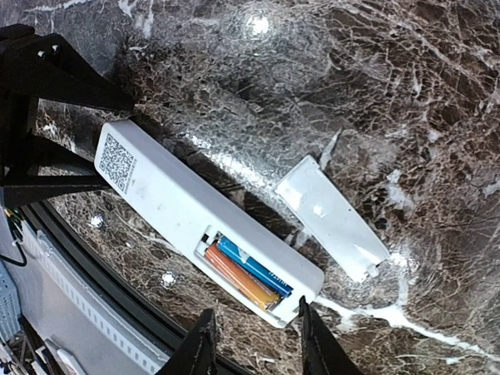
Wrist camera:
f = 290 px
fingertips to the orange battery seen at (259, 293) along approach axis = 3 cm
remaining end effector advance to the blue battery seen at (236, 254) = 4 cm
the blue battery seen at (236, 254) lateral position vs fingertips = left 1 cm
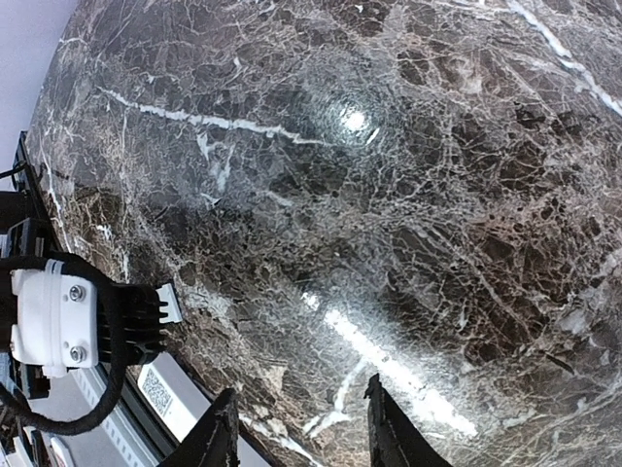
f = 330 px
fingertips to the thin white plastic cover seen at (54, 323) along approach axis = 2 cm
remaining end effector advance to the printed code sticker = 6 cm
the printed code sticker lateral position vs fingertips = left 10 cm
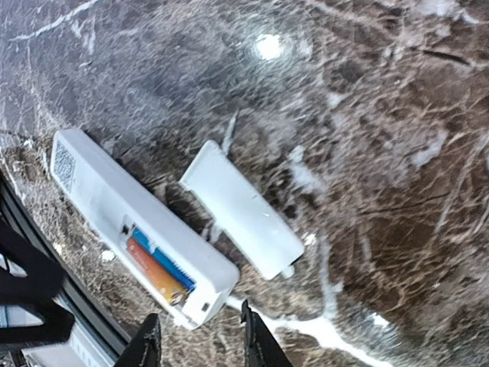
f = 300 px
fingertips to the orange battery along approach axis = 3 cm
